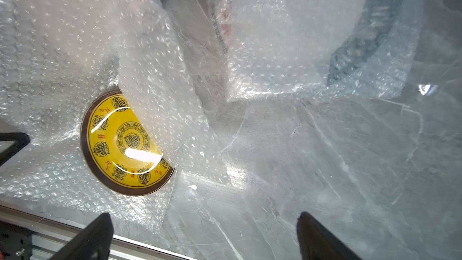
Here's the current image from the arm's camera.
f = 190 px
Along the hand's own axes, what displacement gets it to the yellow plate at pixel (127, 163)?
122 mm left; 101 mm down; 165 mm forward
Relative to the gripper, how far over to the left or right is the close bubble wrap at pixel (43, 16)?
129 mm left
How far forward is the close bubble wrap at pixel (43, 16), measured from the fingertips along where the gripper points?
around 101 mm
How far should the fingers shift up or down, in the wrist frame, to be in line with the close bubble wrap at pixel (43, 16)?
88 mm up
